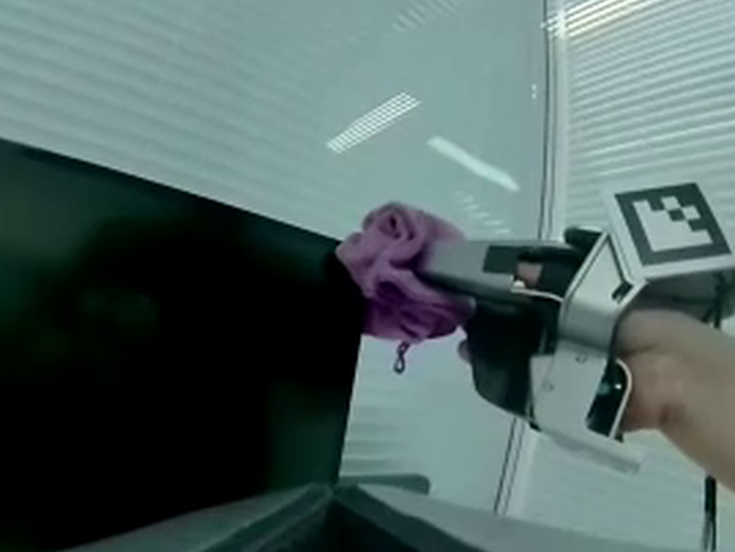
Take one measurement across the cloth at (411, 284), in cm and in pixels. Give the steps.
Real size ≈ 9.9 cm
Opposite edges: (383, 206), (431, 340)
Size in pixels = √((431 − 383)² + (340 − 206)²) = 142 px
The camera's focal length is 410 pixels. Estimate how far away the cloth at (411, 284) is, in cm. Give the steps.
Distance = focal length × real size ÷ size in pixels = 410 × 9.9 ÷ 142 = 28.6 cm
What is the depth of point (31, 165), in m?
0.185
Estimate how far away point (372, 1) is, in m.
0.512
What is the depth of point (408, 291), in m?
0.264
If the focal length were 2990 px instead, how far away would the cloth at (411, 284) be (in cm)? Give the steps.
Distance = focal length × real size ÷ size in pixels = 2990 × 9.9 ÷ 142 = 208.5 cm
